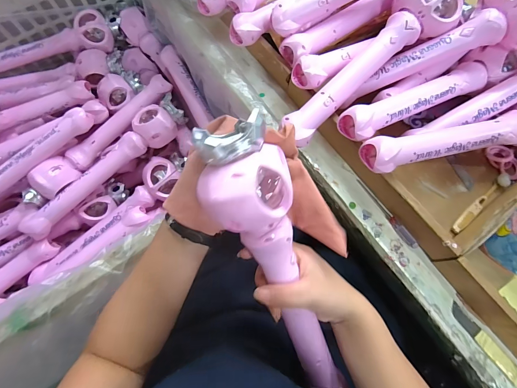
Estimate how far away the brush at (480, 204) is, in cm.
44.2
